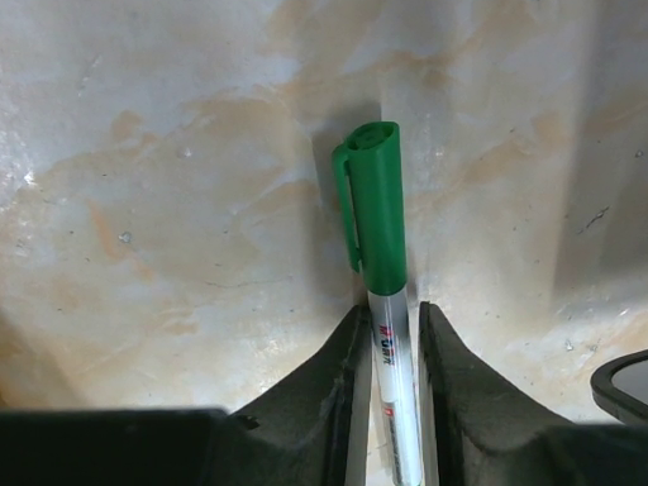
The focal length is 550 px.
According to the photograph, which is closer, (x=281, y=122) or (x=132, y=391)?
(x=281, y=122)

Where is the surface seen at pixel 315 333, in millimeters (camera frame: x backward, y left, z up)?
(-153, 2, -25)

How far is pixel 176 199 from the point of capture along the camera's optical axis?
0.406 feet

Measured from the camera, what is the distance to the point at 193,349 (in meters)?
0.149

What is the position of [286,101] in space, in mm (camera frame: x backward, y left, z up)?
(-115, 7, 29)

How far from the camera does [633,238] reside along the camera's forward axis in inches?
6.05

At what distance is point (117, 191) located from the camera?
12.0cm

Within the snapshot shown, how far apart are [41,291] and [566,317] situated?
14.6 centimetres

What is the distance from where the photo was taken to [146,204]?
0.123m

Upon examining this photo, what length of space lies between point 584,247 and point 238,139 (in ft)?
0.335

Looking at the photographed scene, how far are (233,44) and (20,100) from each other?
4.0 cm

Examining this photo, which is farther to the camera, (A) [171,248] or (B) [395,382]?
(B) [395,382]

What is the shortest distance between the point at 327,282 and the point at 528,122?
6.4cm

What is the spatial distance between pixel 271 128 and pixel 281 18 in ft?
0.073

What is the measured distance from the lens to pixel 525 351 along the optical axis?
174mm

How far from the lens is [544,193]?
138 mm

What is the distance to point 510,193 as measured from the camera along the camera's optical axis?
13.7 cm

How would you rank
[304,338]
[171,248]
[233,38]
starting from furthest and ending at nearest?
[304,338] > [171,248] > [233,38]

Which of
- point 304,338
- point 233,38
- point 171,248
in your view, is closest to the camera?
point 233,38

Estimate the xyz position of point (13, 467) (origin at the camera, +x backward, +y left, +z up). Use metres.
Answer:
(-0.041, 0.022, -0.016)

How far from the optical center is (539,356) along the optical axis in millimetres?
177

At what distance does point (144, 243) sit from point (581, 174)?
0.359ft

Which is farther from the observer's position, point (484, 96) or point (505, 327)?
point (505, 327)
